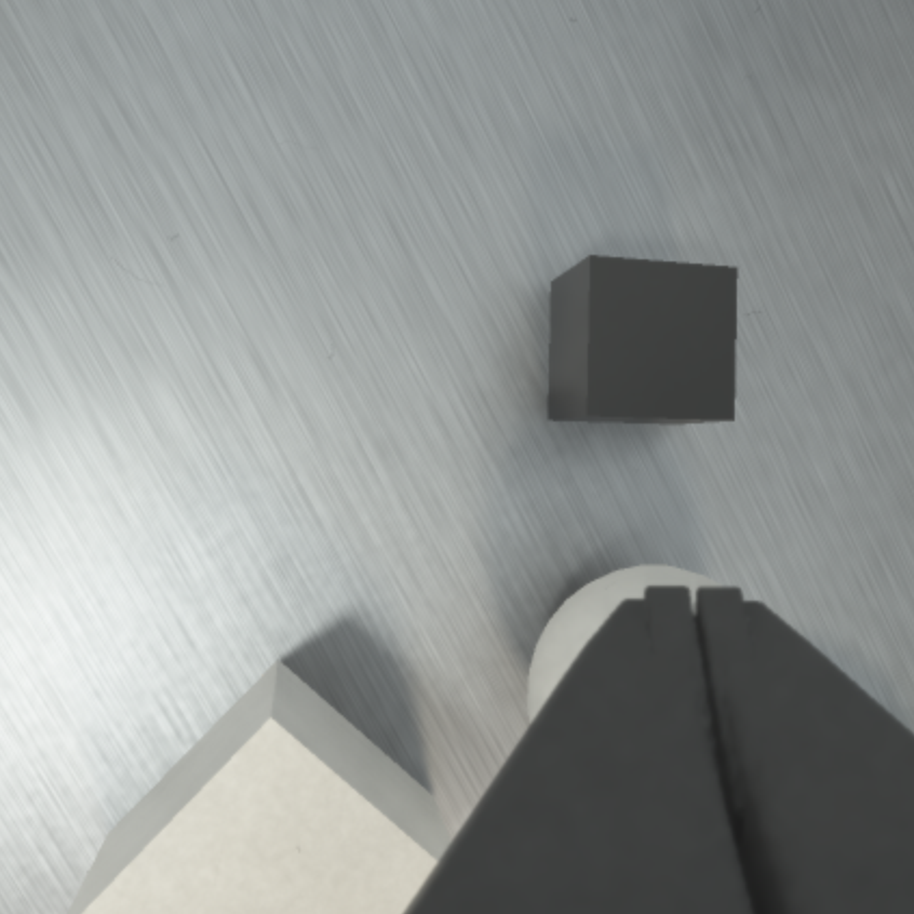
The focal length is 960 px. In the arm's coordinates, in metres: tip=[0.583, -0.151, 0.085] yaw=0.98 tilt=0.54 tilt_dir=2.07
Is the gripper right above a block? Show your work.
Block: at (262, 843)
Spot straight below the gripper: (479, 528)
Error right in the picture ≈ -0.046 m
Error up in the picture ≈ -0.052 m
Picture right, in the arm's axes = (cos(yaw), sin(yaw)) = (cos(0.98), sin(0.98)) = (0.557, 0.830)
Picture up, in the arm's axes = (-sin(yaw), cos(yaw)) = (-0.830, 0.557)
Move = error right × picture right + error up × picture up = -0.046 × (0.557, 0.830) + (-0.052) × (-0.830, 0.557) = (0.018, -0.067) m
New position = tip + move = (0.583, -0.151) + (0.018, -0.067) = (0.601, -0.218) m
Length of the move = √(0.018² + (-0.067)²) = 0.069 m
Lined up (within 0.02 m)? 0.069 ≥ 0.02, so no
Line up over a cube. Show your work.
Cube: at (642, 342)
Spot straight below the gripper: (479, 528)
Error right in the picture ≈ 0.029 m
Error up in the picture ≈ 0.043 m
Picture right, in the arm's axes = (cos(yaw), sin(yaw)) = (cos(0.98), sin(0.98)) = (0.557, 0.830)
Picture up, in the arm's axes = (-sin(yaw), cos(yaw)) = (-0.830, 0.557)
Move = error right × picture right + error up × picture up = 0.029 × (0.557, 0.830) + 0.043 × (-0.830, 0.557) = (-0.020, 0.048) m
New position = tip + move = (0.583, -0.151) + (-0.020, 0.048) = (0.563, -0.103) m
Length of the move = √((-0.020)² + 0.048²) = 0.052 m
Already lined up (within 0.02 m)? 0.052 ≥ 0.02, so no
